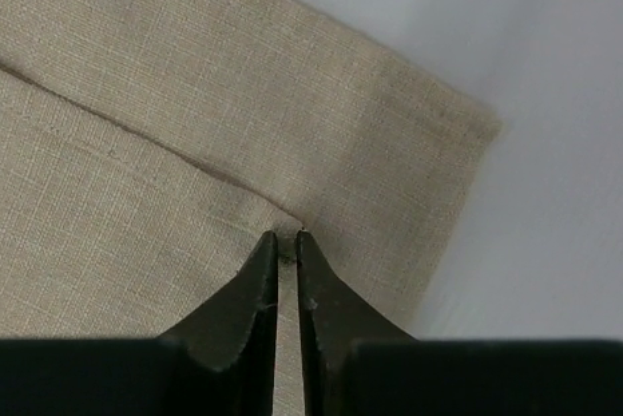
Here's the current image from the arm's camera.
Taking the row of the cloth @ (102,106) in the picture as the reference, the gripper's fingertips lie below it.
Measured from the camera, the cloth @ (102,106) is 151 mm away.
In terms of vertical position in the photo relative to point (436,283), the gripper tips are further up.
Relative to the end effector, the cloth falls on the left.
